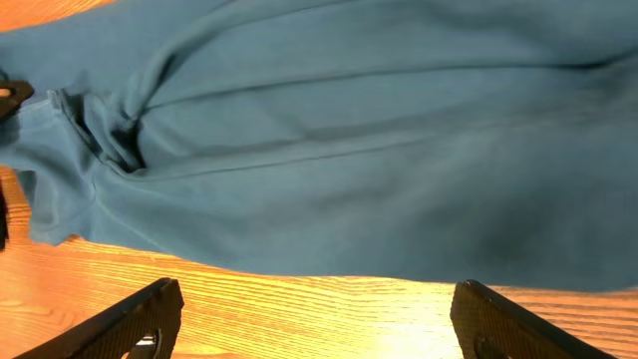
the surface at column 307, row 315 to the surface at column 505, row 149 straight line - 19.3 cm
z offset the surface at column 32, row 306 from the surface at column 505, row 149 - 32.4 cm
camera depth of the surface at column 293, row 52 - 24.7 cm
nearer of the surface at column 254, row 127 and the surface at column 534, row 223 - The surface at column 534, row 223
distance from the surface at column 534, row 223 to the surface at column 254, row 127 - 20.9 cm
